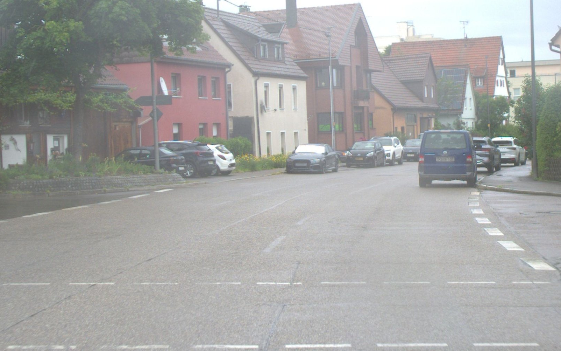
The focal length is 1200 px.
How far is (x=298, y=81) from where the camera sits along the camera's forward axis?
7204 cm

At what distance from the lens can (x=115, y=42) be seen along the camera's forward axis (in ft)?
130

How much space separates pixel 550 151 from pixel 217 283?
28661 millimetres

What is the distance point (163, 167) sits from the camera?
41.9 m

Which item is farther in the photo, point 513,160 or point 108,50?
point 513,160

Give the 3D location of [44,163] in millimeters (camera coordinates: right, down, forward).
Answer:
(-7503, -381, 38158)

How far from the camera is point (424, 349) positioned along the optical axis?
9263mm

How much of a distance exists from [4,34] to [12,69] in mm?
1544

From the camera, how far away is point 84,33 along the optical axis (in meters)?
37.0

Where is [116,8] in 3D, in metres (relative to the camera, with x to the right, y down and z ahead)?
(-5.01, -5.06, 36.57)

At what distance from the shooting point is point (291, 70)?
70961mm

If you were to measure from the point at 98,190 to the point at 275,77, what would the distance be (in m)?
32.7

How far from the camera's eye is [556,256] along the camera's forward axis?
17.1 m

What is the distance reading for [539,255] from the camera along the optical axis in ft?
56.3

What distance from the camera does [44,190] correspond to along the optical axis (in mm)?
35678

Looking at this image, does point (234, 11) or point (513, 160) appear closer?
point (513, 160)

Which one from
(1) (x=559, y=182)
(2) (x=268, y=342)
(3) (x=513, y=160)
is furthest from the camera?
(3) (x=513, y=160)

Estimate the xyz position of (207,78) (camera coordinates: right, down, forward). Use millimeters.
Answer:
(-3634, -4824, 60120)

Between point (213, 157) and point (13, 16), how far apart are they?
47.7ft

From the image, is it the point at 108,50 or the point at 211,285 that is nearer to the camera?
the point at 211,285

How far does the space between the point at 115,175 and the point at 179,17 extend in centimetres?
574

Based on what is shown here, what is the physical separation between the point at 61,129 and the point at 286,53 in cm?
2766

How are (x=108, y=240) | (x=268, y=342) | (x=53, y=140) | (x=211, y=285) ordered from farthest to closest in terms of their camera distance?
(x=53, y=140) → (x=108, y=240) → (x=211, y=285) → (x=268, y=342)
